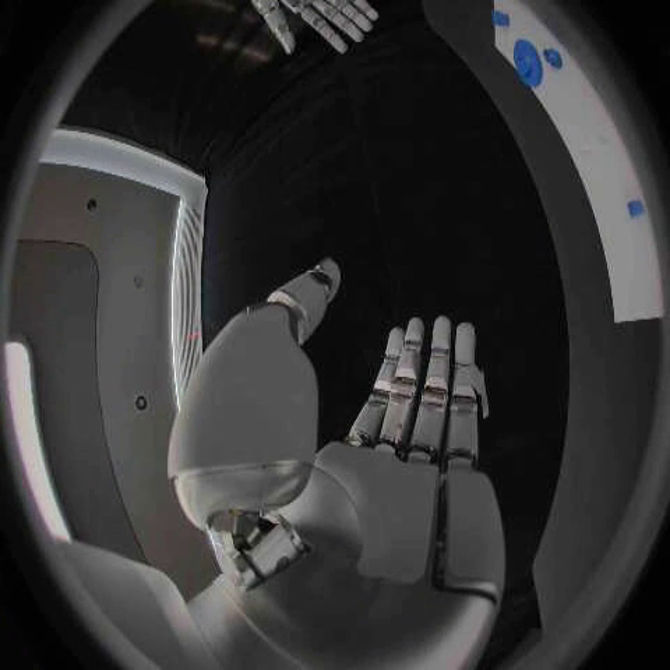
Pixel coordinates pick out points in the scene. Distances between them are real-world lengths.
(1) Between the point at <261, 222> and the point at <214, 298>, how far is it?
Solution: 20.0 in.
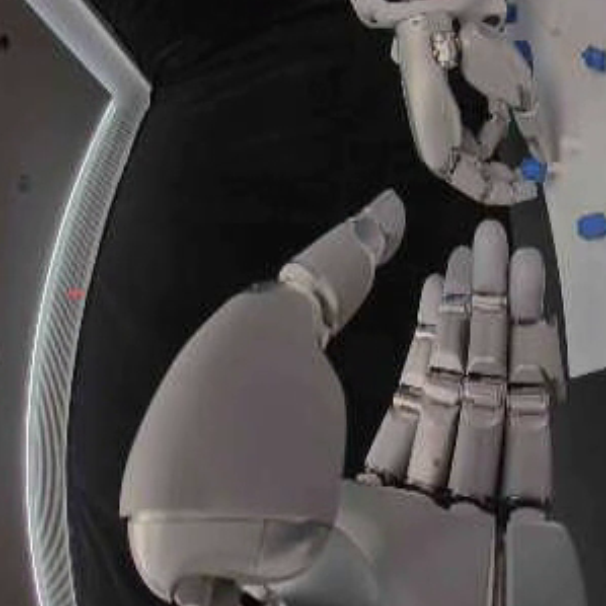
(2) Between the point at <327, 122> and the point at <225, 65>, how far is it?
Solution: 31.5 in.
